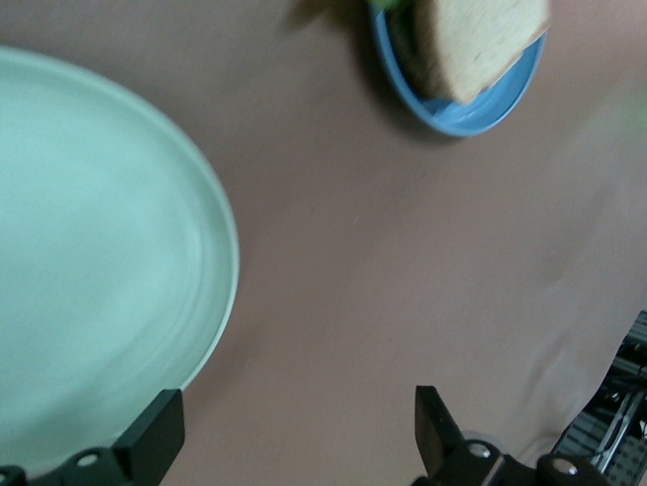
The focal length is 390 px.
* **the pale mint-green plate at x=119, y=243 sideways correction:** left by 0.10m
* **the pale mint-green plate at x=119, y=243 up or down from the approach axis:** up
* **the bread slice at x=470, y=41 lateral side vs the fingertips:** right
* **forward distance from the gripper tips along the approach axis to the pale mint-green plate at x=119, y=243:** 0.05m
